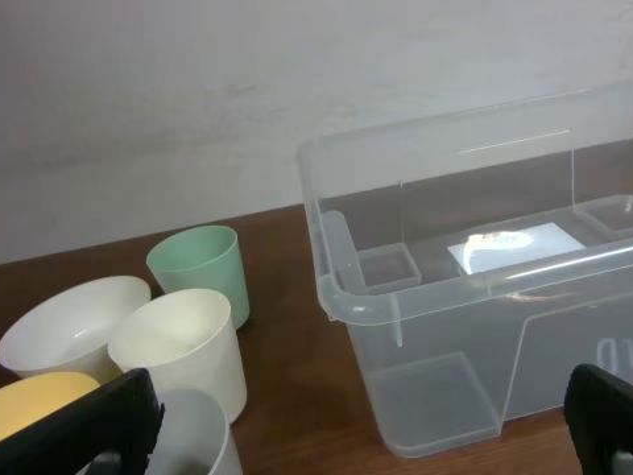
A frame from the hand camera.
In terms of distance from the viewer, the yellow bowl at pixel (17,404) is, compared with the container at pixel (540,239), closer.
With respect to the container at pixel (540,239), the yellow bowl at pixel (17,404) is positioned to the left in the frame.
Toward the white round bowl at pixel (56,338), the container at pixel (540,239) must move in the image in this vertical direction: down.
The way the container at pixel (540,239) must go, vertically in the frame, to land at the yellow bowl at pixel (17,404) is down.
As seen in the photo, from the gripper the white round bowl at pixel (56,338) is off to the left.
